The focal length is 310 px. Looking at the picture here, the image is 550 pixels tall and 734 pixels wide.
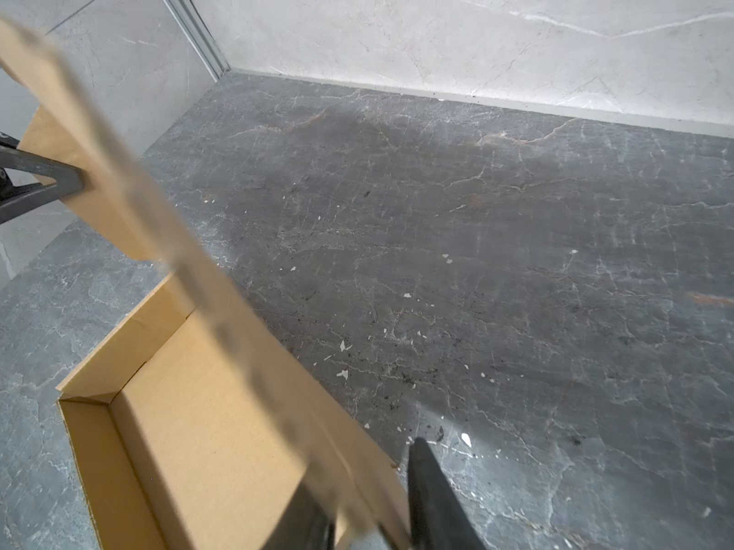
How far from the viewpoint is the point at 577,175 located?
0.982 ft

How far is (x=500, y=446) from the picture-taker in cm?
21.6

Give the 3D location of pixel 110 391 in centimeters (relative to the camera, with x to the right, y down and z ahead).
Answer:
(-25.3, 10.7, 31.2)

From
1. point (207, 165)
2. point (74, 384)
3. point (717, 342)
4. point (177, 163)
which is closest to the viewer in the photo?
point (717, 342)

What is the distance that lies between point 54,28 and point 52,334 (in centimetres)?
47.9

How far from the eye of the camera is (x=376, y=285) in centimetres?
30.8

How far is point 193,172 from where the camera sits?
51.4 centimetres

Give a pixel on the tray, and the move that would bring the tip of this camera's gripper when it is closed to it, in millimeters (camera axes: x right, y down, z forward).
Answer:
(181, 428), offset (-170, 78, 188)

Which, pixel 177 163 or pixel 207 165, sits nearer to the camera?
pixel 207 165

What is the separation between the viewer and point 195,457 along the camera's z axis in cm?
26.7

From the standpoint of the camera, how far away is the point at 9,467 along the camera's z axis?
0.338 meters

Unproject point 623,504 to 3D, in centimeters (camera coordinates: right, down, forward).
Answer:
(15.8, 13.1, 18.4)

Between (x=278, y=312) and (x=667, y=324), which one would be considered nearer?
(x=667, y=324)

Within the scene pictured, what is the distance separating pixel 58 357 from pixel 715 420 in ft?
2.116

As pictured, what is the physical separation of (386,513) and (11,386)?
0.563m

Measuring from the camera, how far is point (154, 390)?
1.016 ft

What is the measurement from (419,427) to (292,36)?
59.5 centimetres

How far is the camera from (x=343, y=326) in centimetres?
29.9
